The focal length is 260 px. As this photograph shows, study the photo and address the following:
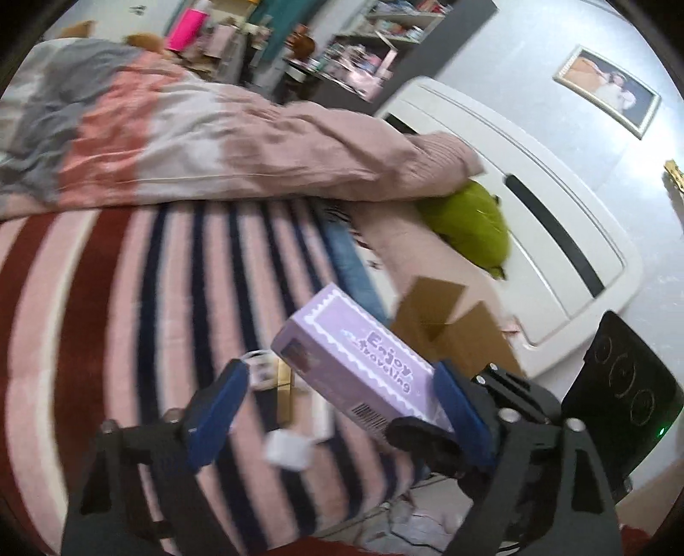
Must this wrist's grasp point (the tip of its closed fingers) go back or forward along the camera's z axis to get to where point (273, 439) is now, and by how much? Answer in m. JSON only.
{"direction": "forward", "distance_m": 0.118}

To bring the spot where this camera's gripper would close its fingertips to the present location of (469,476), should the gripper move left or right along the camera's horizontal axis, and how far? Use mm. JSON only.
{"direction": "right", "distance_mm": 52}

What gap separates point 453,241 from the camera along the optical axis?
730mm

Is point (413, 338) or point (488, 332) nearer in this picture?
point (413, 338)

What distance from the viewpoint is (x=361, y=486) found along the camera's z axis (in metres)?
0.259

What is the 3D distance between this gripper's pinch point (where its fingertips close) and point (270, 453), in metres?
0.192

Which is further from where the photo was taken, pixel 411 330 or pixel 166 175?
pixel 166 175

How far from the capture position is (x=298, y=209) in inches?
22.94

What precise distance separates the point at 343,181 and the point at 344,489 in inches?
21.21

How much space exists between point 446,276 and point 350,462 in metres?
0.442

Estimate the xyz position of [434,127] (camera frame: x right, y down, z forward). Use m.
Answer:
(0.432, -0.747, 0.983)

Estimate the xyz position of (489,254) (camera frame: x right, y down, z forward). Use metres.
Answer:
(0.433, -0.104, 0.676)

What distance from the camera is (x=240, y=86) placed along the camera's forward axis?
1.296 m

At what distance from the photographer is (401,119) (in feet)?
3.712

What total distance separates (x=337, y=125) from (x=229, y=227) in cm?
32.7

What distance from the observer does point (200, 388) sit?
0.239 meters

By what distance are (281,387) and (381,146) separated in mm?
495

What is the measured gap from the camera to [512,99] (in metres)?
0.779

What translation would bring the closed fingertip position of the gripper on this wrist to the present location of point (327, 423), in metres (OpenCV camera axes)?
(-0.015, 0.118, 0.142)

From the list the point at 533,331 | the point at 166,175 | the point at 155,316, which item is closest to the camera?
the point at 155,316

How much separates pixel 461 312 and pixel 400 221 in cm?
28.6

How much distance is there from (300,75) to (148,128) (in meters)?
1.468

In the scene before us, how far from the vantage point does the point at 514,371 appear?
0.304m

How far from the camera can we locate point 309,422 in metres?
0.287

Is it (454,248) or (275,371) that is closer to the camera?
(275,371)

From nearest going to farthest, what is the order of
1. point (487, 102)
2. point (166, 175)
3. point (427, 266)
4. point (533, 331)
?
point (166, 175)
point (427, 266)
point (533, 331)
point (487, 102)

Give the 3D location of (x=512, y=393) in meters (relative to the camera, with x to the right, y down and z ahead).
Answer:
(0.116, 0.070, 0.140)
